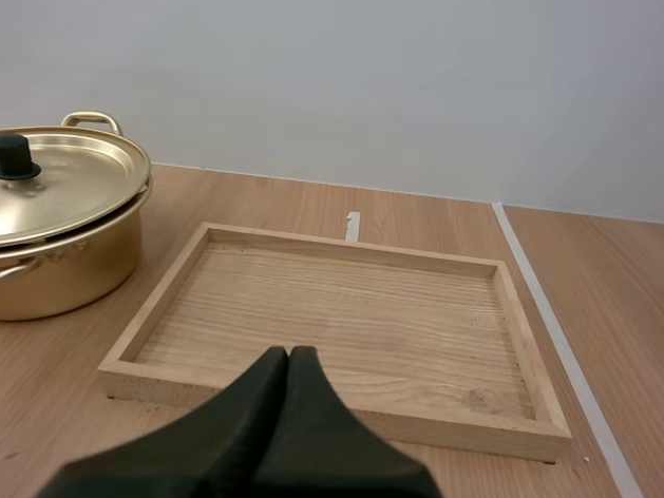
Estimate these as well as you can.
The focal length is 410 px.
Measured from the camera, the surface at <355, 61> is 16.0 in away.
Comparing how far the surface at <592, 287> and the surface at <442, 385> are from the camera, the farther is the surface at <592, 287>.
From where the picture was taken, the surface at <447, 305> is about 12.4 in away.
